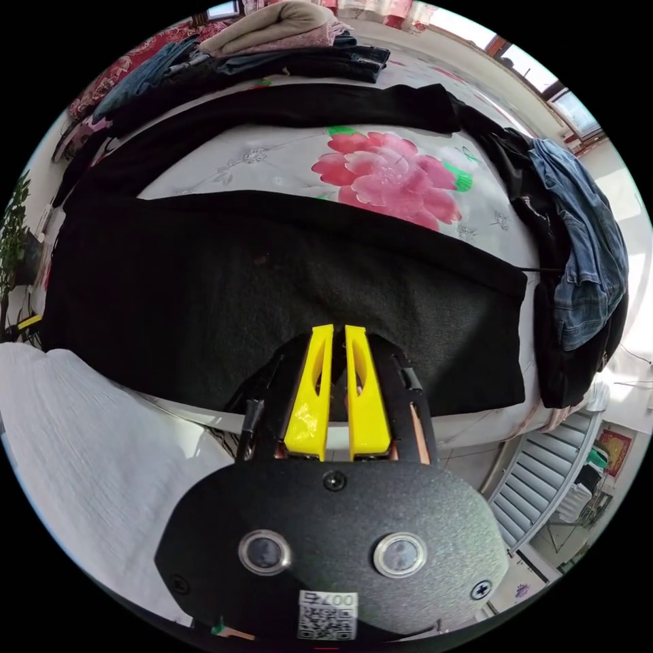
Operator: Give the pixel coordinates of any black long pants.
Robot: [204, 292]
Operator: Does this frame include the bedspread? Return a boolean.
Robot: true
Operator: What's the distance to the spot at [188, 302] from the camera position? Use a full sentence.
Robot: The range from the camera to the spot at [188, 302] is 0.155 m.
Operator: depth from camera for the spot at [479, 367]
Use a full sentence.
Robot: The distance from the camera to the spot at [479, 367] comes out to 0.175 m.
